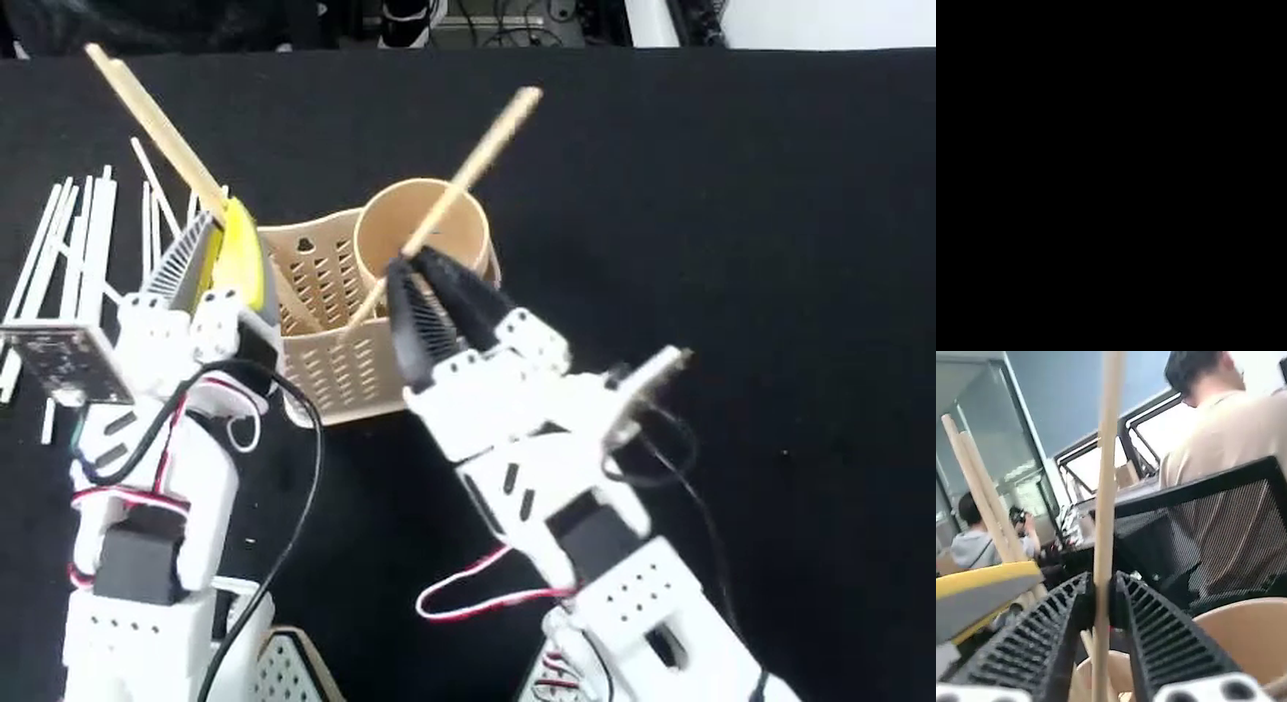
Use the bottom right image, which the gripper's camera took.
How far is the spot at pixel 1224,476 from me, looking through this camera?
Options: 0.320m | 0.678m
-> 0.678m
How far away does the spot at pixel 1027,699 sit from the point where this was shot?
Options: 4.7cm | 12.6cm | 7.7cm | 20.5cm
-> 7.7cm
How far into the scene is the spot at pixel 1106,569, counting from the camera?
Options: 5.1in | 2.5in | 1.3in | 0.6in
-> 5.1in
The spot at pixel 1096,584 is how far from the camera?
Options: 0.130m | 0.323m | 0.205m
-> 0.130m
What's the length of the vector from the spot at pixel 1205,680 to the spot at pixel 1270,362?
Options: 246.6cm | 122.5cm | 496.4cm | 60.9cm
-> 246.6cm
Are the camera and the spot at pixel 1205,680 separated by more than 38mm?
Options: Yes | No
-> Yes
